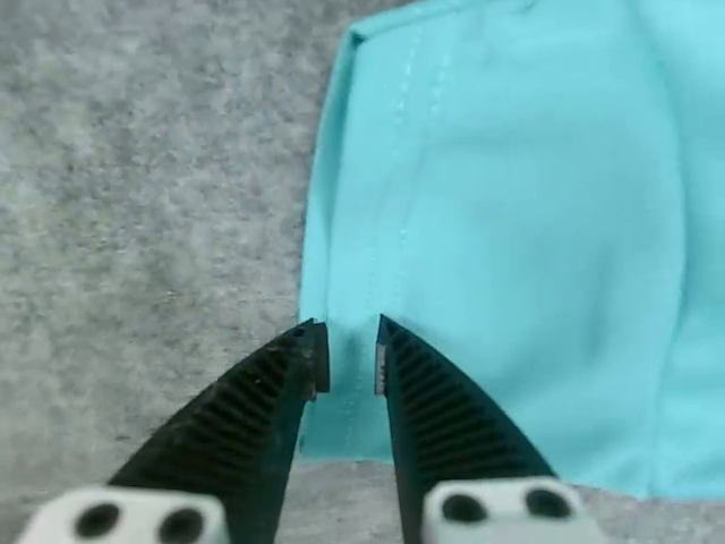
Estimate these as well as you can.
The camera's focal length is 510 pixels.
Of the spot at pixel 211,428 and the spot at pixel 513,215, the shallower in depth is the spot at pixel 211,428.
The nearer to the camera, of the spot at pixel 497,424 and the spot at pixel 674,414, is the spot at pixel 497,424.
The Euclidean distance from the spot at pixel 211,428 to the spot at pixel 189,232 measures 0.05 m.
The segment joining the spot at pixel 513,215 and the spot at pixel 565,328 has a length of 0.04 m.
